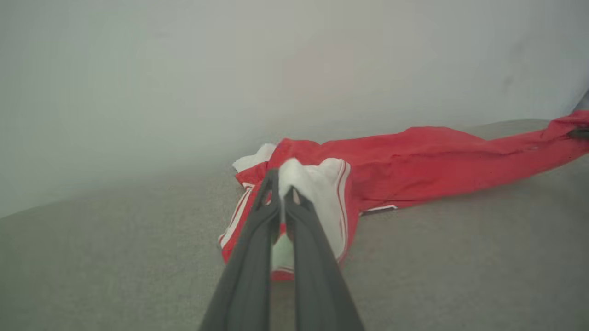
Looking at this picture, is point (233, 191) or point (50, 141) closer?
point (233, 191)

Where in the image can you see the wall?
[229, 69]

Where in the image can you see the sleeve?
(324,197)

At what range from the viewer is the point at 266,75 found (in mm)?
423

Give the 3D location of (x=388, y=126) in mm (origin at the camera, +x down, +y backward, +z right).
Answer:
(-80, -562, 236)

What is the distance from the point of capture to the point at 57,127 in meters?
0.376

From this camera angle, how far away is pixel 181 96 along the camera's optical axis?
41.3 centimetres

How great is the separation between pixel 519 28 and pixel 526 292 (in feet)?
1.983

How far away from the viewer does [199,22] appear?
0.353m

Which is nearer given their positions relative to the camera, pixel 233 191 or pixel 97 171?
pixel 233 191

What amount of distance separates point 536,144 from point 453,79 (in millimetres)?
347

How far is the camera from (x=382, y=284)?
183mm

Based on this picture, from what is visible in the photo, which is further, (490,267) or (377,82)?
(377,82)

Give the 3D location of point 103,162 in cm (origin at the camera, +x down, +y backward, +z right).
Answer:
(0.8, -42.6, -37.4)

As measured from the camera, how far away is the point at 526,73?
1.845 feet

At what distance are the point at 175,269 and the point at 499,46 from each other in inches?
29.42

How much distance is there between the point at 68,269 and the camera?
0.191 m

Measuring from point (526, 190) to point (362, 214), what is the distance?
0.227 metres

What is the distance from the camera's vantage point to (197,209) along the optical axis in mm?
250
